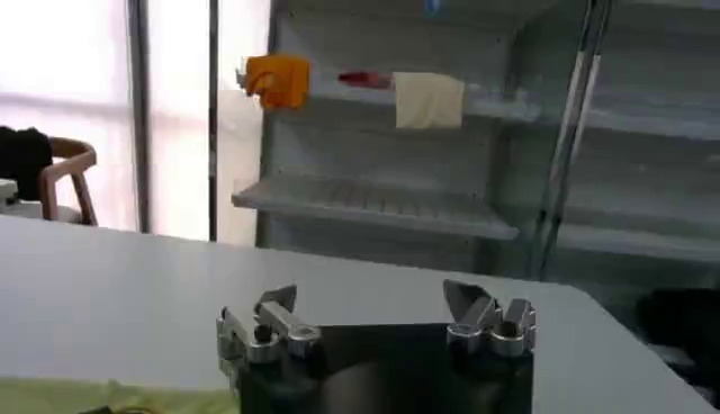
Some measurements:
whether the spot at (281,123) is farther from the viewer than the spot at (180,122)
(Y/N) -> N
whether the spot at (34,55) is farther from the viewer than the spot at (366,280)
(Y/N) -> Y
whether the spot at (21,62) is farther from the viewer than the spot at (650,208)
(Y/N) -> Y
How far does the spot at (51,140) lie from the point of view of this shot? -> 1.69 meters
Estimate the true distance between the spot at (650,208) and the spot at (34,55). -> 2.83 meters
